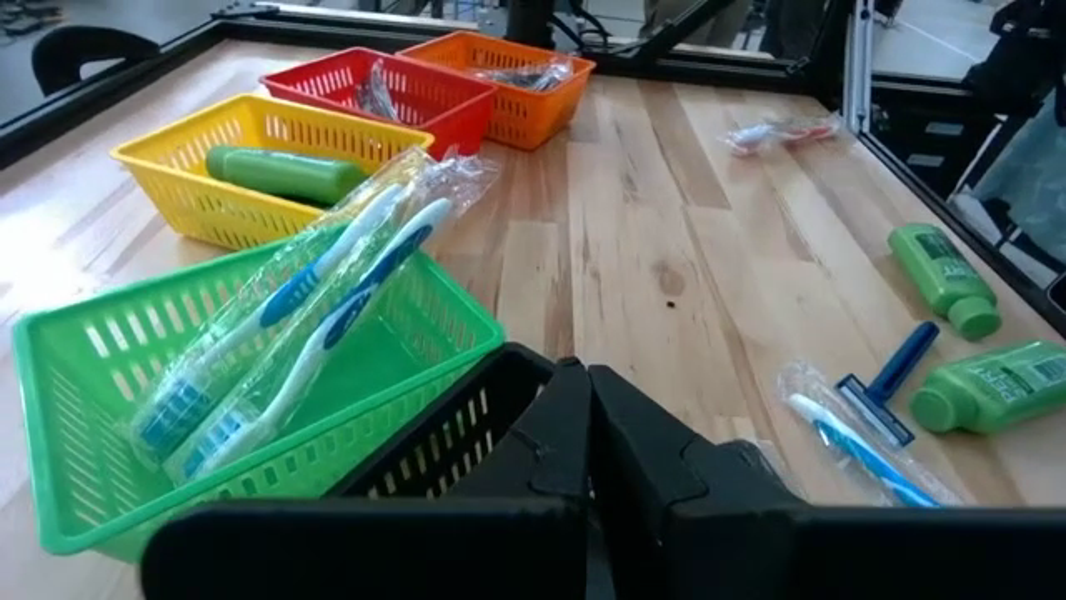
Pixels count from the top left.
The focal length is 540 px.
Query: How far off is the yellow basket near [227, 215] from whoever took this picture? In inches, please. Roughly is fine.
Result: 13 in
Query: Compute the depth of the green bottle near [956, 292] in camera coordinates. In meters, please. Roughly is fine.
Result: 0.34 m
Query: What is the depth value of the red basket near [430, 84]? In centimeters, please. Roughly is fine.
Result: 48 cm
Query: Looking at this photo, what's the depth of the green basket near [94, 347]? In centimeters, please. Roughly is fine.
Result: 22 cm
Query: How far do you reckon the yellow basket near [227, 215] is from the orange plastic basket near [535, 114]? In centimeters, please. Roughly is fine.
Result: 26 cm
